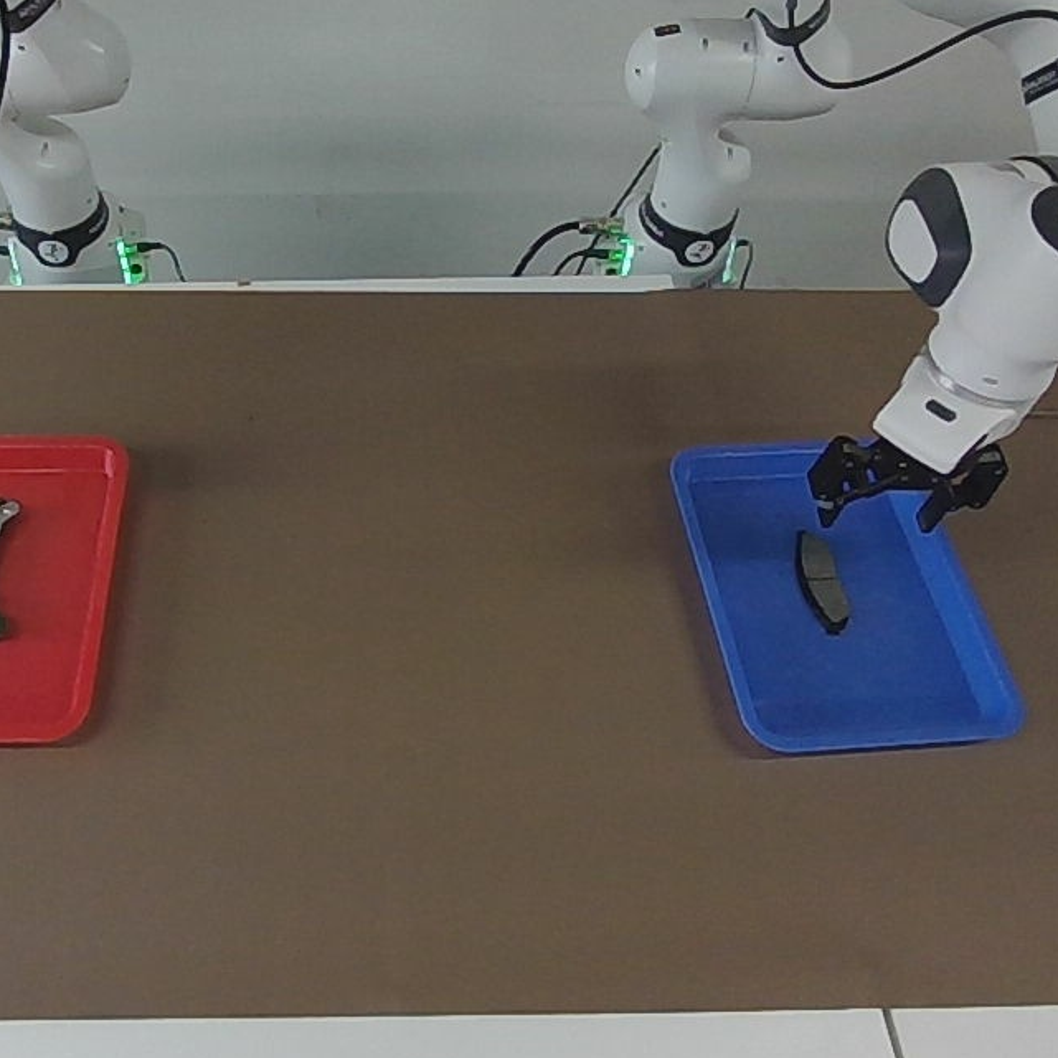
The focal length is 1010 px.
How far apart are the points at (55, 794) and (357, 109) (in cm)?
129.8
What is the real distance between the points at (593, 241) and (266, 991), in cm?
106.7
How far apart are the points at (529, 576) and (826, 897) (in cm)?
37.7
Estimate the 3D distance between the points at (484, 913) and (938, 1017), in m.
0.359
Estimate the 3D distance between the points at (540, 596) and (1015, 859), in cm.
45.7
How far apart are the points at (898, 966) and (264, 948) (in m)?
0.507
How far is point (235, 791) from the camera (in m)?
0.885
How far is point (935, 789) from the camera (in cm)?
89.5
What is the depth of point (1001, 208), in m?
0.689
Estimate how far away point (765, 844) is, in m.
0.868
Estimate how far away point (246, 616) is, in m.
0.984
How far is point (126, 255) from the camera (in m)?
1.365
